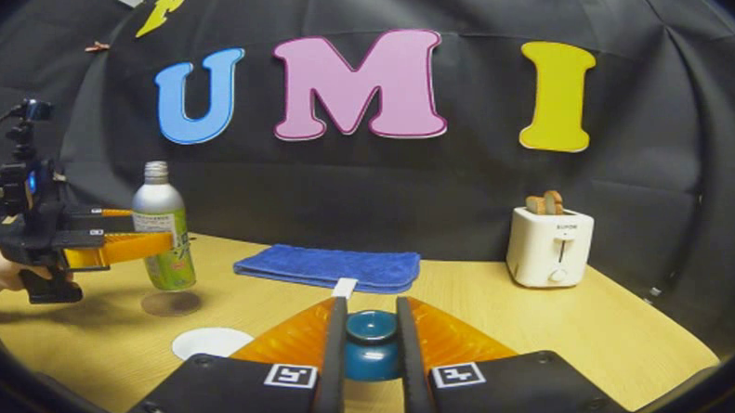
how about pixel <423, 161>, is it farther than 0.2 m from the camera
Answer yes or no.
yes
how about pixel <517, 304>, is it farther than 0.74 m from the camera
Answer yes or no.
no
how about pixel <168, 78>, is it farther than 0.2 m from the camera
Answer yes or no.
yes
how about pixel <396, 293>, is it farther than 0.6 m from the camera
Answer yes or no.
no
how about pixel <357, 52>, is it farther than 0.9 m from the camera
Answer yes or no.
no
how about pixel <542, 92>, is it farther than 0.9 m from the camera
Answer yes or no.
no
